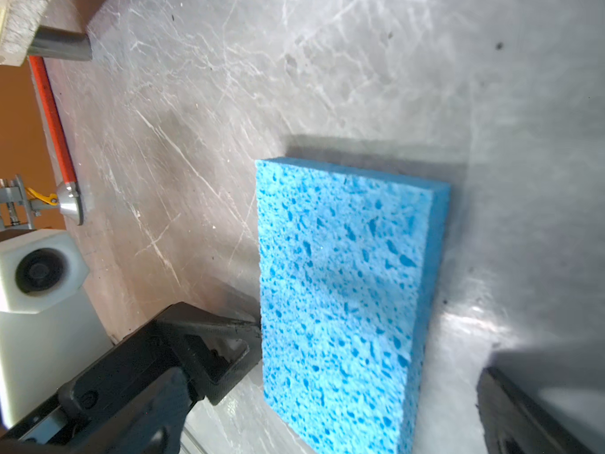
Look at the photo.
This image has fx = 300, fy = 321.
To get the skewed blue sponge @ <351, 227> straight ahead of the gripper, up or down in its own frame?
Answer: Up.
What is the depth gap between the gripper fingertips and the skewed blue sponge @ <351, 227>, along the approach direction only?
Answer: Approx. 1.1 in.
